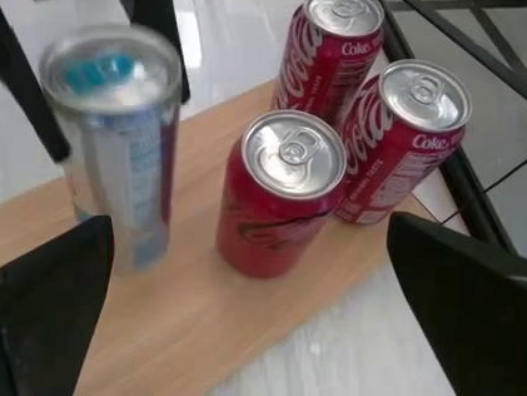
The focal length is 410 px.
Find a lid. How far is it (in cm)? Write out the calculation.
Location: (293, 147)
Endpoints: (243, 154), (346, 154)
Span in the image = 346 - 243 = 103 px
True span ~ 5.4 cm
Distance from the camera = focal length * true span / span in the image = 410 * 5.4 / 103 = 21.5 cm
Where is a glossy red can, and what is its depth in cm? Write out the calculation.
Location: (334, 38)
Endpoints: (286, 39), (370, 64)
Span in the image = sqrt((370 - 286)**2 + (64 - 39)**2) = 88 px
True span ~ 6.0 cm
Distance from the camera = focal length * true span / span in the image = 410 * 6.0 / 88 = 28.0 cm
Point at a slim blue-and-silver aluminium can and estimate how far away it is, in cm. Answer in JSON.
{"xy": [109, 69], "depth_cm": 15.2}
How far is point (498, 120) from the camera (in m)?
1.494
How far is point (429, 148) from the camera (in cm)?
23.4
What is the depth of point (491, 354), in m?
0.073
